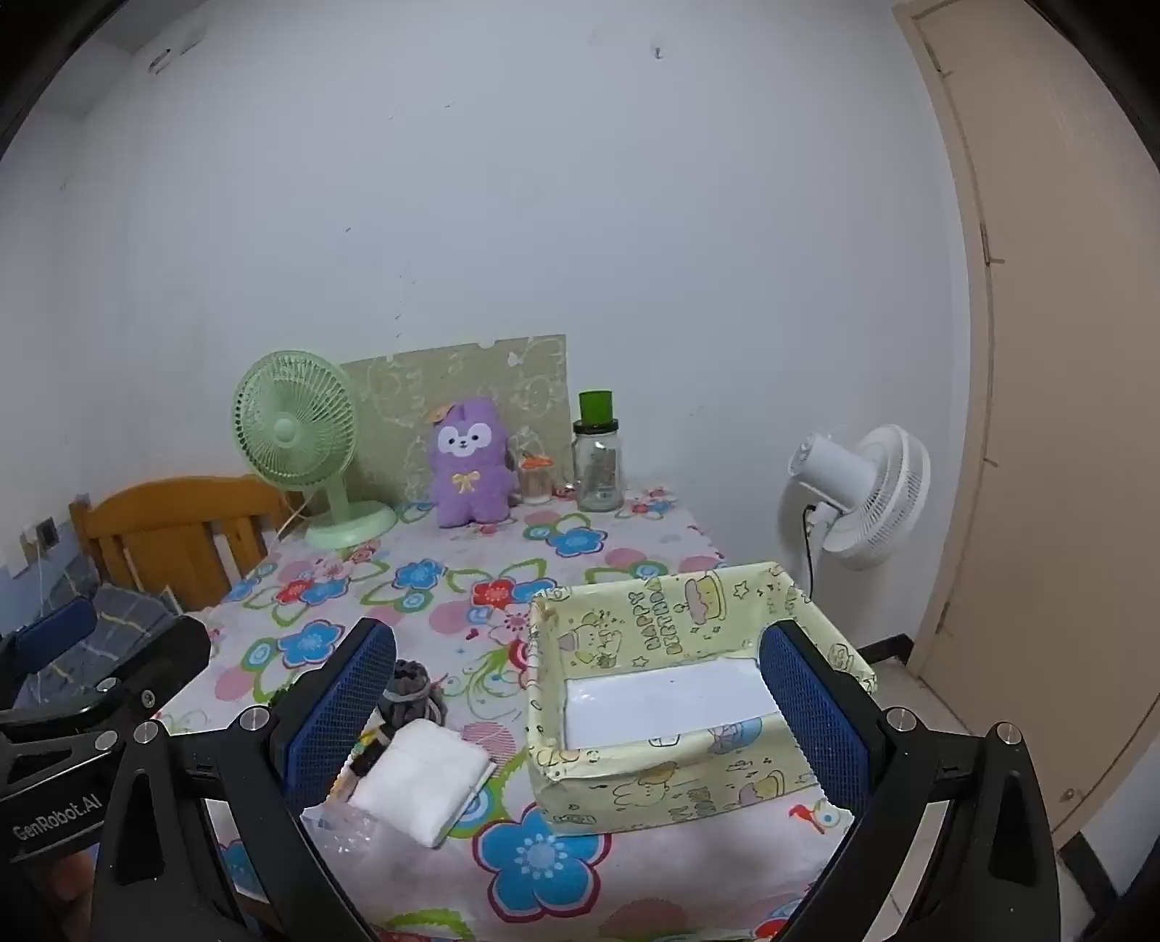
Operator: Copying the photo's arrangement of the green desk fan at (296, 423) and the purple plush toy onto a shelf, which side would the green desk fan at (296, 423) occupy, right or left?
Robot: left
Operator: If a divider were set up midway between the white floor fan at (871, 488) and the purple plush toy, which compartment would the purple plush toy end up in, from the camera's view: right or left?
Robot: left
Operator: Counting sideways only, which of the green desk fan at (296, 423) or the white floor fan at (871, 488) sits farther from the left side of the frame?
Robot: the white floor fan
